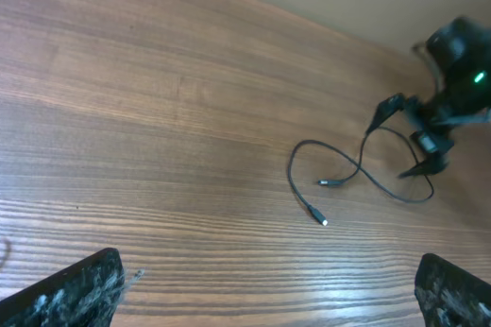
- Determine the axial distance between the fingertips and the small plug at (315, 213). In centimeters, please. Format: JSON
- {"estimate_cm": 31.8}
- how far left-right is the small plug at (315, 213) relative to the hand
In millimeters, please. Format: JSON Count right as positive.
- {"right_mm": 65}
